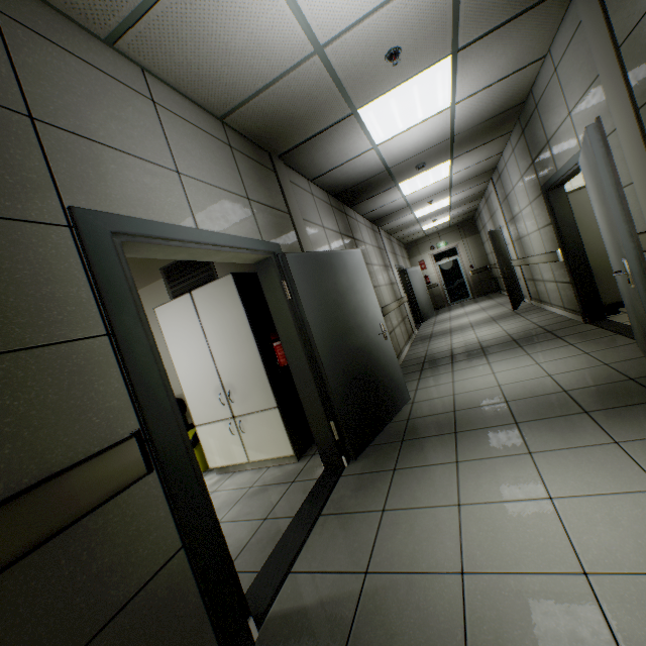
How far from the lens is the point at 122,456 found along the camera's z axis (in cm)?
125

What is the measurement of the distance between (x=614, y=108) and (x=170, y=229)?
3620 mm

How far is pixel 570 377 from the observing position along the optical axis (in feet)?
10.8

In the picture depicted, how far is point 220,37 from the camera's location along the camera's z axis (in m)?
2.07

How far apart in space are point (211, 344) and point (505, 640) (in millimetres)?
3199

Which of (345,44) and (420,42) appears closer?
(345,44)

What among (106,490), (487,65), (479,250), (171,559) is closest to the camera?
(106,490)

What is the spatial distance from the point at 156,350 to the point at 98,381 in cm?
31

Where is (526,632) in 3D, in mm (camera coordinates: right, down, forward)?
(777, 1182, 1234)

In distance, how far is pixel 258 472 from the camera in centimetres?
353

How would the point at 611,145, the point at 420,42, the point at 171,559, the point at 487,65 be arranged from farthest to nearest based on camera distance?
1. the point at 487,65
2. the point at 611,145
3. the point at 420,42
4. the point at 171,559

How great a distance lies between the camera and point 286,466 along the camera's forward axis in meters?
3.45

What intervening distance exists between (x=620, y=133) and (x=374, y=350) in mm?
2882

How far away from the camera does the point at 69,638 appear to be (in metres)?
1.01

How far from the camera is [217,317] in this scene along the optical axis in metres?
3.51

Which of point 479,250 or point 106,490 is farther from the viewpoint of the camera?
point 479,250

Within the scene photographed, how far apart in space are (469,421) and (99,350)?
3007 mm

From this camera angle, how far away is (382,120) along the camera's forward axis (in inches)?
145

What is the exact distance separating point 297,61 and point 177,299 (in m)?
2.57

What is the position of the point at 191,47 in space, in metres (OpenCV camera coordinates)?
(-0.84, -1.76, 2.07)

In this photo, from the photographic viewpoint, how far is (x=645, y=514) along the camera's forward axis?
5.07 feet

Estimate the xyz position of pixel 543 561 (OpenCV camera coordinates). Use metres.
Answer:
(1.01, 1.10, 1.48)

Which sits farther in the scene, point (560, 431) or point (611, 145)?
point (611, 145)
